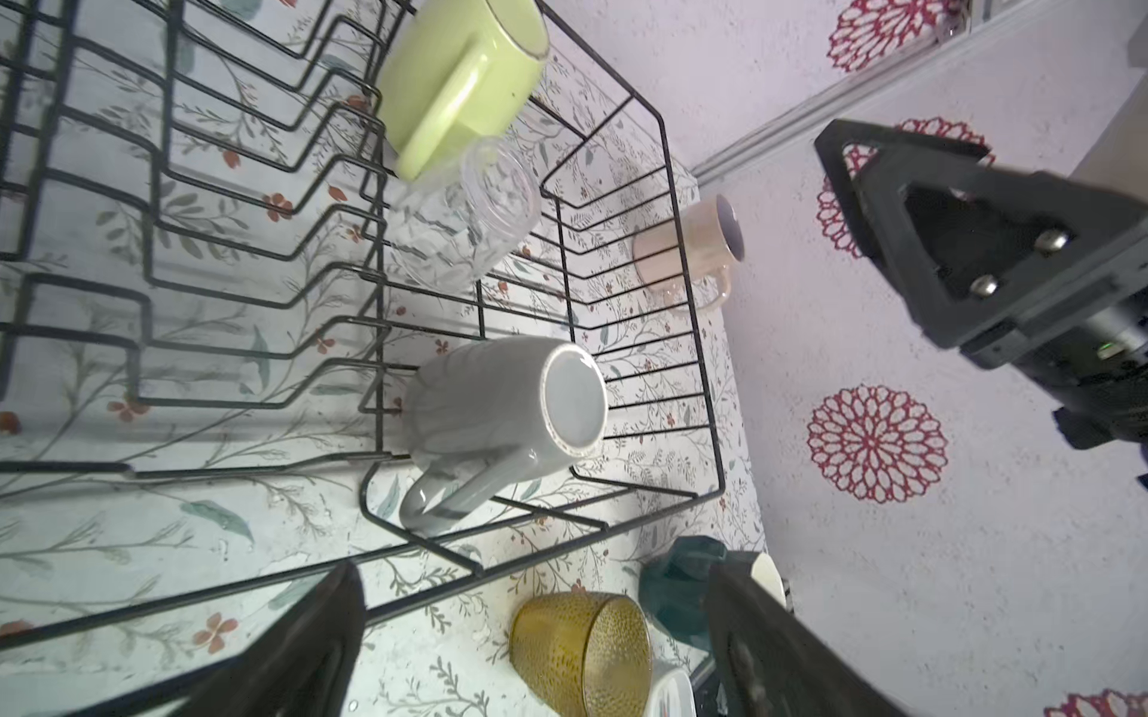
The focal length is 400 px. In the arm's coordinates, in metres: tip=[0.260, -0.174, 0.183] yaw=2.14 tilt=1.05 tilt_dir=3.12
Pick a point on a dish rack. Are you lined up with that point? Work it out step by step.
Dish rack: pixel (141, 180)
Going straight down, the gripper lands at: (318, 541)
Error right in the image ≈ -0.106 m
Error up in the image ≈ 0.154 m
Image right, in the arm's axes = (cos(yaw), sin(yaw)) = (cos(2.14), sin(2.14)) = (-0.539, 0.842)
Image up, in the arm's axes = (-sin(yaw), cos(yaw)) = (-0.842, -0.539)
Move = error right × image right + error up × image up = -0.106 × (-0.539, 0.842) + 0.154 × (-0.842, -0.539) = (-0.073, -0.172) m
Target = tip + move = (0.260, -0.174) + (-0.073, -0.172) = (0.187, -0.346) m
Length of the move = √((-0.073)² + (-0.172)²) = 0.187 m
Lined up (within 0.02 m)? 0.187 ≥ 0.02, so no
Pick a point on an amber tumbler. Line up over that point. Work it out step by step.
Amber tumbler: pixel (580, 640)
Going straight down, the gripper lands at: (318, 541)
Error right in the image ≈ 0.131 m
Error up in the image ≈ -0.054 m
Image right, in the arm's axes = (cos(yaw), sin(yaw)) = (cos(2.14), sin(2.14)) = (-0.539, 0.842)
Image up, in the arm's axes = (-sin(yaw), cos(yaw)) = (-0.842, -0.539)
Move = error right × image right + error up × image up = 0.131 × (-0.539, 0.842) + (-0.054) × (-0.842, -0.539) = (-0.025, 0.139) m
Target = tip + move = (0.260, -0.174) + (-0.025, 0.139) = (0.235, -0.035) m
Length of the move = √((-0.025)² + 0.139²) = 0.141 m
Lined up before the move (within 0.02 m)? 0.141 ≥ 0.02, so no
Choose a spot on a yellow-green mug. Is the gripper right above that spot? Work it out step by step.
Yellow-green mug: pixel (464, 63)
Going straight down, the gripper lands at: (318, 541)
Error right in the image ≈ 0.002 m
Error up in the image ≈ 0.226 m
Image right, in the arm's axes = (cos(yaw), sin(yaw)) = (cos(2.14), sin(2.14)) = (-0.539, 0.842)
Image up, in the arm's axes = (-sin(yaw), cos(yaw)) = (-0.842, -0.539)
Move = error right × image right + error up × image up = 0.002 × (-0.539, 0.842) + 0.226 × (-0.842, -0.539) = (-0.191, -0.120) m
Target = tip + move = (0.260, -0.174) + (-0.191, -0.120) = (0.069, -0.294) m
Length of the move = √((-0.191)² + (-0.120)²) = 0.226 m
Lined up (within 0.02 m)? 0.226 ≥ 0.02, so no
